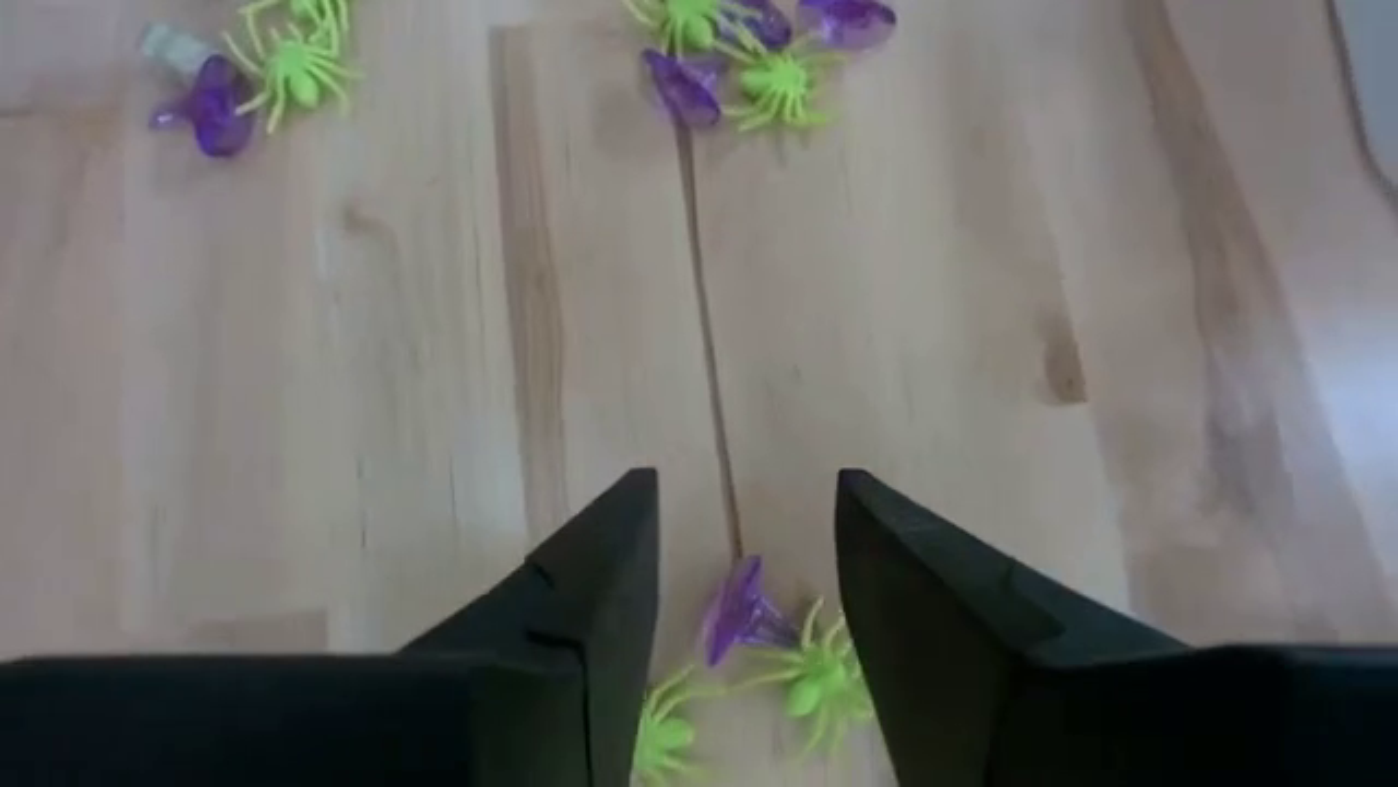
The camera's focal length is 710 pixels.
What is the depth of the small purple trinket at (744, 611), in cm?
14.4
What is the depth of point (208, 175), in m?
0.17
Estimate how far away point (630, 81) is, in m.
0.17
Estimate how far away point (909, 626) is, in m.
0.08
